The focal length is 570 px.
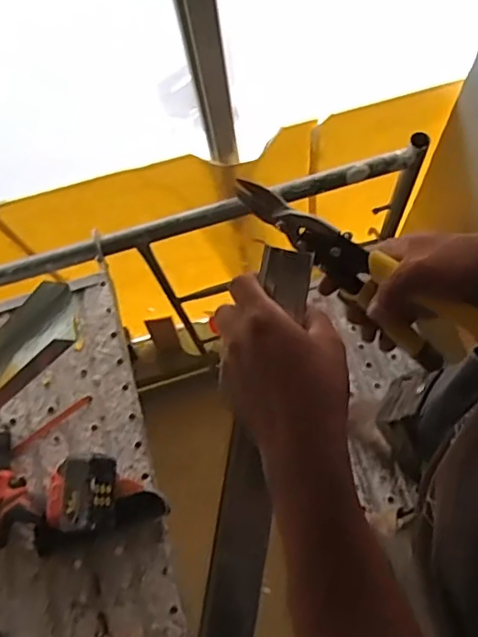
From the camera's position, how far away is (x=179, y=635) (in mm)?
932

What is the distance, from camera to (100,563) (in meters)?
0.98

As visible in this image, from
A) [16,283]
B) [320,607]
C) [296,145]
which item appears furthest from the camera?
[296,145]

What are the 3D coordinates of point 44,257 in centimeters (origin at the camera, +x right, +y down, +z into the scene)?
(-39.4, -12.6, 117.3)

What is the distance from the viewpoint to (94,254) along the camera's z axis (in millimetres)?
1173

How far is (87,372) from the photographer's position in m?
1.07

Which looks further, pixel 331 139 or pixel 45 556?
pixel 331 139

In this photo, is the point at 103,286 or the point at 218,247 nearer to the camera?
the point at 103,286

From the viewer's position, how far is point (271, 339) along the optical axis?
378 mm

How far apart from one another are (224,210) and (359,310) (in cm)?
71.9

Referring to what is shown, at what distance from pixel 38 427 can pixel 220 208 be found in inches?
21.46

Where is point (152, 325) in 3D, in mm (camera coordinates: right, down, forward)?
(-361, 25, 2415)

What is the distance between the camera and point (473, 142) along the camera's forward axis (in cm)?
145.9

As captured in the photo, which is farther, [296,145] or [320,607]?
[296,145]

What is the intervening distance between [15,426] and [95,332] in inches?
8.43

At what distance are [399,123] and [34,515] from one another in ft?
4.00

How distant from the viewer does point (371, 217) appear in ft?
4.99

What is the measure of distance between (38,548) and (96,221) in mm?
866

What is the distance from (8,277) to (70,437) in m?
0.36

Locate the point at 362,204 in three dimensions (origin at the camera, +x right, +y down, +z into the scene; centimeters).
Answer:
(33.1, -30.8, 150.2)

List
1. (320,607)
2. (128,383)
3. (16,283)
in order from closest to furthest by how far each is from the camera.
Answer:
(320,607) → (128,383) → (16,283)

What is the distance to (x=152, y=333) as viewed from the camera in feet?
8.00

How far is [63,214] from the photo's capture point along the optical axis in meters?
1.49
